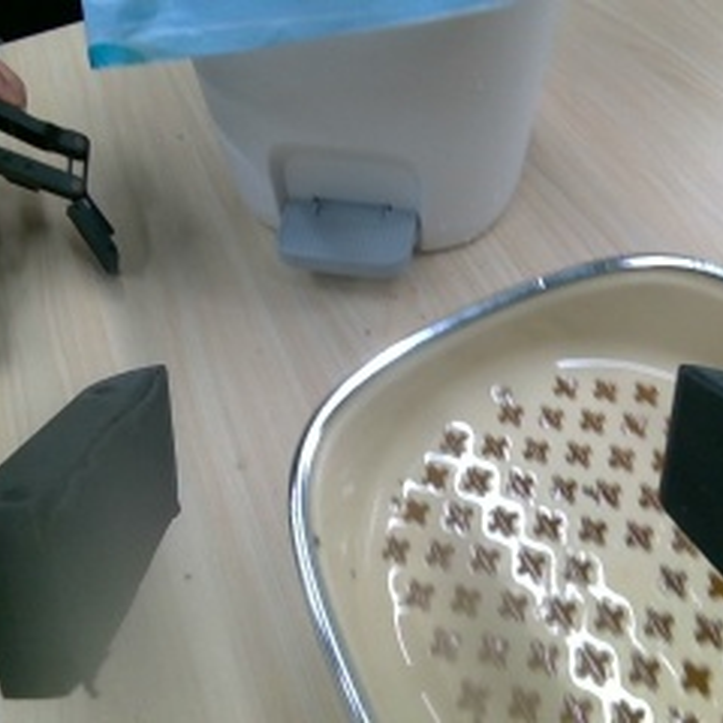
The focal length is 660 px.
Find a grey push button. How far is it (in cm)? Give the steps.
Location: (350, 239)
Edges: (282, 233), (414, 245)
Apparent size = √((414 - 282)² + (245 - 233)²) = 133 px
Actual size ≈ 6.6 cm
Depth = focal length · actual size / apparent size = 660 · 6.6 / 133 = 32.8 cm
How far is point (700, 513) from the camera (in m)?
0.090
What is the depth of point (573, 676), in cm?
14.8
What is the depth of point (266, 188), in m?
0.332
